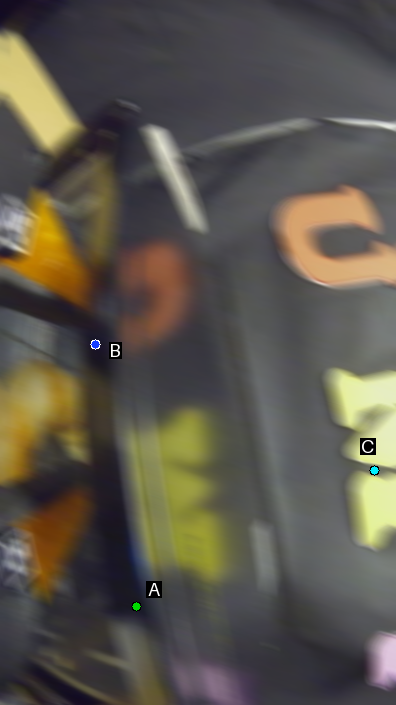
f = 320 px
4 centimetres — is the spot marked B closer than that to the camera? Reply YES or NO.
NO
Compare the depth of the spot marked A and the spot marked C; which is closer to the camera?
The spot marked A
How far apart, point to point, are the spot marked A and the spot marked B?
7.0 centimetres
